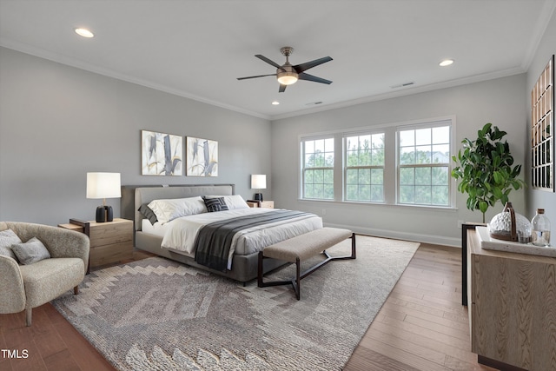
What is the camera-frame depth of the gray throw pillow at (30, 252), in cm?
241.2
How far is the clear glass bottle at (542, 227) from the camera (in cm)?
166.4
